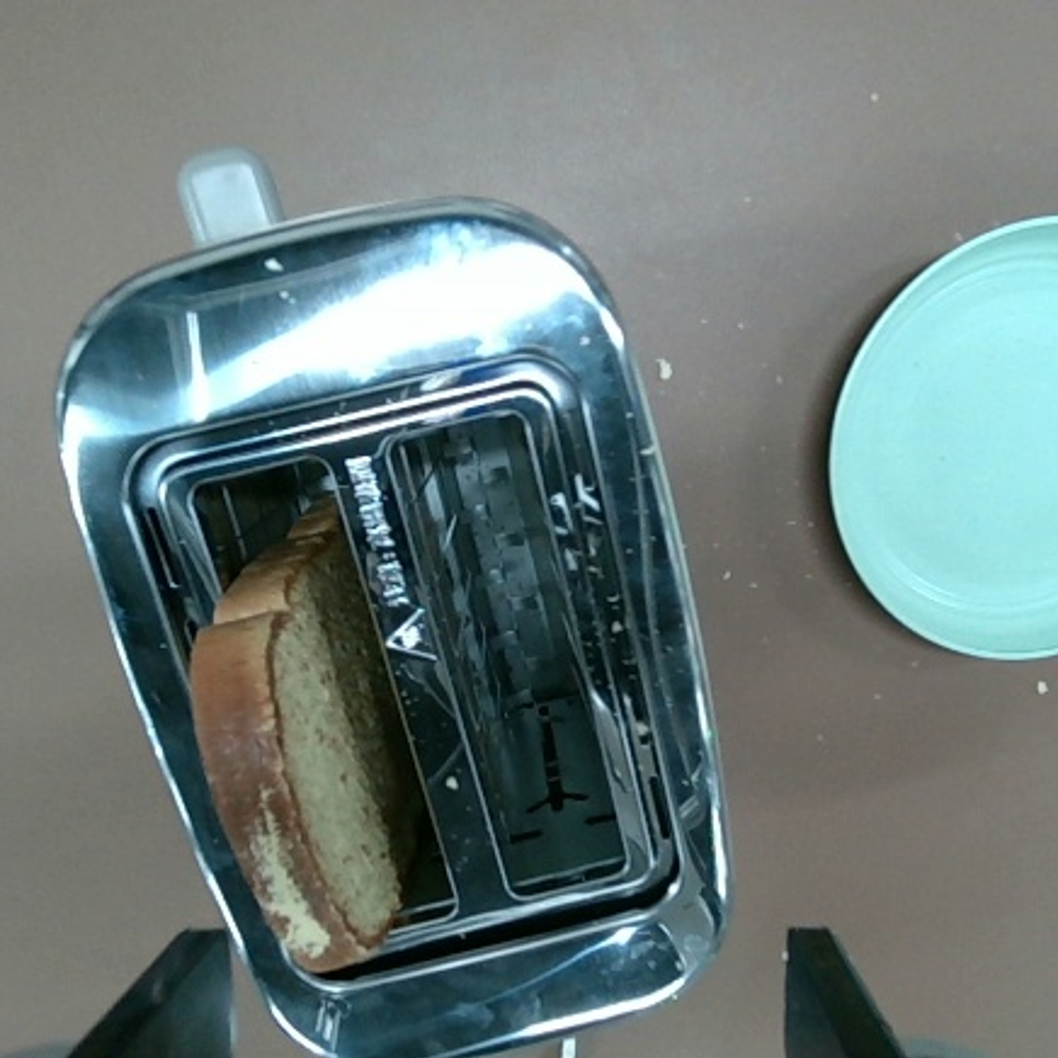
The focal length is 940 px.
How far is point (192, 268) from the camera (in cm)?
22.8
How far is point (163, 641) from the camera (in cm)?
24.9
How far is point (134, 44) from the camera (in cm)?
37.3
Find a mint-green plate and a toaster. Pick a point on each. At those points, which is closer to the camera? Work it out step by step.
Mint-green plate: at (1044, 423), depth ≈ 43.8 cm
Toaster: at (413, 365), depth ≈ 23.5 cm
Compare the depths: 23.5 < 43.8
Closer to the camera: toaster
